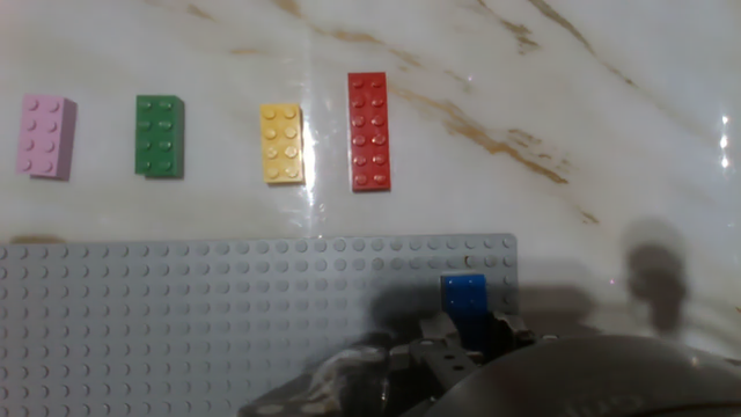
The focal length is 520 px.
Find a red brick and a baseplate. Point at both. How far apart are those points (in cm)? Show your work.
Red brick: pixel (369, 114), depth ≈ 21.9 cm
Baseplate: pixel (174, 313), depth ≈ 21.4 cm
Difference in the image plane ≈ 11.4 cm
Depth difference = 21.9 − 21.4 = 0.5 cm
Straight-line distance = √(difference in the image plane² + depth difference²) = √(11.4² + 0.5²) = 11.4 cm
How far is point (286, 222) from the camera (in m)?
0.220
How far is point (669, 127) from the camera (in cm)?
23.0
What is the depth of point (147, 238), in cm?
21.7
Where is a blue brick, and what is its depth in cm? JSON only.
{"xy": [466, 297], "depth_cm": 19.6}
